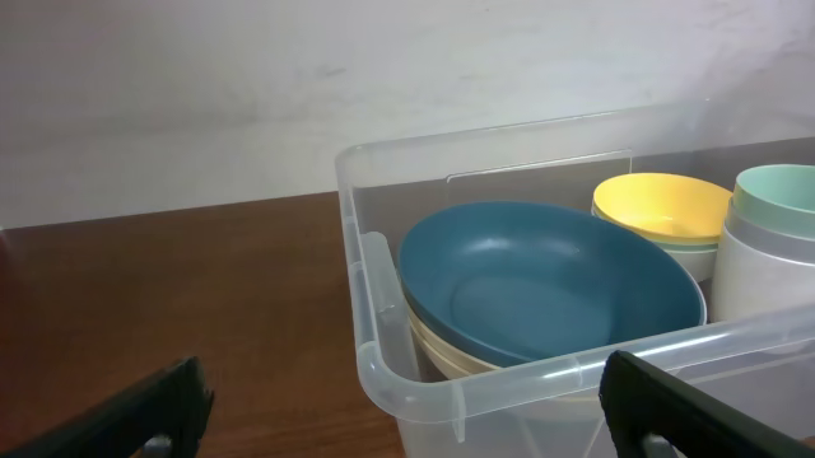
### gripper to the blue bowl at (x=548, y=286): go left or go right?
Right

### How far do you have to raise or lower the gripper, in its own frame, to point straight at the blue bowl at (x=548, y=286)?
Down by 0.121 m

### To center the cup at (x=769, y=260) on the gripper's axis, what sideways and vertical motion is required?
Right by 0.222 m; down by 0.055 m

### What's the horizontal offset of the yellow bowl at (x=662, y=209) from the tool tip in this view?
Right by 0.252 m

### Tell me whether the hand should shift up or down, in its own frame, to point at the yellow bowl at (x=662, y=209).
Down

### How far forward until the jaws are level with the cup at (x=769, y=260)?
0.148 m

